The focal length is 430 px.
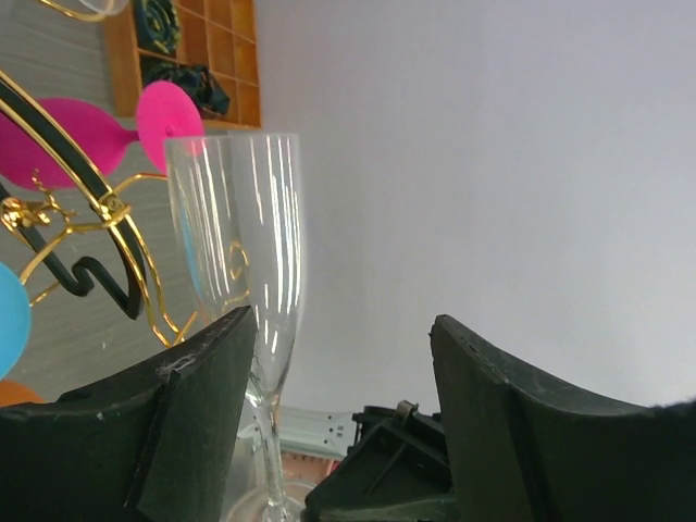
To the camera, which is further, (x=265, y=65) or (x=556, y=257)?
(x=265, y=65)

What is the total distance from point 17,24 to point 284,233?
1.744 feet

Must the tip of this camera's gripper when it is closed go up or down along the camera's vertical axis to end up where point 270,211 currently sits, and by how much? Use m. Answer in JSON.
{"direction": "up", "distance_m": 0.037}

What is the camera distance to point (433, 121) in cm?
81.2

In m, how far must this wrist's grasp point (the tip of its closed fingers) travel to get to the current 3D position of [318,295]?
0.809

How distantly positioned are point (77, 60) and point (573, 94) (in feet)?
2.531

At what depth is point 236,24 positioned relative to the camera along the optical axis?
81.4cm

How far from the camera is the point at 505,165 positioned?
2.591ft

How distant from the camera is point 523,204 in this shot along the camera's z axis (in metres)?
0.793

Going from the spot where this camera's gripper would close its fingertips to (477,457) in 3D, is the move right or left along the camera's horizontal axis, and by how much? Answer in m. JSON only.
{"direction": "right", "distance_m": 0.032}

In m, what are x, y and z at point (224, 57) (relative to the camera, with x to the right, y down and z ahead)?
(-0.236, -0.394, 0.808)

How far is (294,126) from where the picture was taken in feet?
2.939

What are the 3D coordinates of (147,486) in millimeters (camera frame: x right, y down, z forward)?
(-34, 38, 71)

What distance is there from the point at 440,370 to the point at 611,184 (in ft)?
2.537

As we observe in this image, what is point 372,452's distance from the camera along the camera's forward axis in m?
0.279

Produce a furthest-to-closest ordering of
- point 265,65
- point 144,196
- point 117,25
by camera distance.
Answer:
point 265,65
point 144,196
point 117,25

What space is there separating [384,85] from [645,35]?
17.32 inches

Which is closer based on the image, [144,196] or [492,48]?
[144,196]

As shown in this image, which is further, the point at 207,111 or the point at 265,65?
the point at 265,65

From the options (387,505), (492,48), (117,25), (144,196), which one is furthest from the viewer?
(492,48)

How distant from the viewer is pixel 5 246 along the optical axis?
474 millimetres

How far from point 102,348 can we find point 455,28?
0.793m

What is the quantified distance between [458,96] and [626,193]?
0.345 metres

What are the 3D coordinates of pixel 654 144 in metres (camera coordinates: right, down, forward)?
(0.522, -0.202, 0.715)

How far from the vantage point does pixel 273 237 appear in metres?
0.171

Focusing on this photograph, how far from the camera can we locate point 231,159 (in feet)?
0.515

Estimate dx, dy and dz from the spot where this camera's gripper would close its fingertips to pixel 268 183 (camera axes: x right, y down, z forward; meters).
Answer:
(-0.029, -0.048, 0.014)
